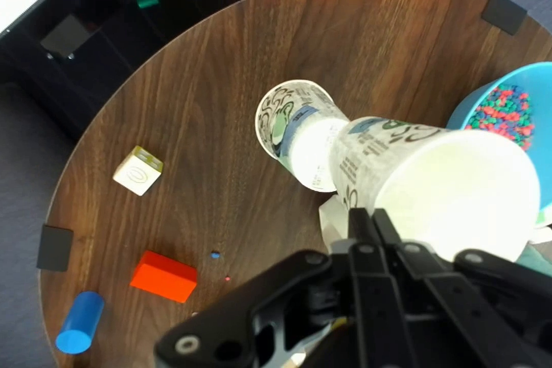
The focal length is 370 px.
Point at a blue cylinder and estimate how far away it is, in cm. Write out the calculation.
Position in the image: (80, 322)
Opposite edges: (66, 316), (95, 330)
Apparent size = sqrt((95 - 66)^2 + (330 - 316)^2) = 32 px
True size ≈ 3.1 cm
Distance = focal length * true size / apparent size = 370 * 3.1 / 32 = 35.8 cm
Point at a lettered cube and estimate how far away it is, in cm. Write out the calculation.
Position in the image: (137, 171)
Opposite edges: (125, 187), (152, 155)
Apparent size = sqrt((152 - 125)^2 + (187 - 155)^2) = 42 px
True size ≈ 3.8 cm
Distance = focal length * true size / apparent size = 370 * 3.8 / 42 = 33.5 cm
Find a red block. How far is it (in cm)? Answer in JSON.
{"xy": [164, 276], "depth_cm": 39.3}
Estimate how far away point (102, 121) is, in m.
0.349
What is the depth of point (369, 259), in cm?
12.1
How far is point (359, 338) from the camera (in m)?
0.078
